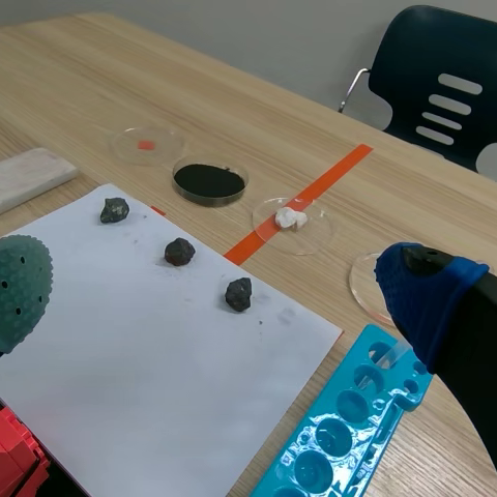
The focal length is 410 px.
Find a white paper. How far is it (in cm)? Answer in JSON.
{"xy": [153, 388], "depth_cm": 29.7}
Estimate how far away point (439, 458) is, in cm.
29.0
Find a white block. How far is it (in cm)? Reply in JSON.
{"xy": [8, 183], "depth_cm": 40.9}
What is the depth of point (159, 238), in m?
0.406
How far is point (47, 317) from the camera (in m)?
0.325
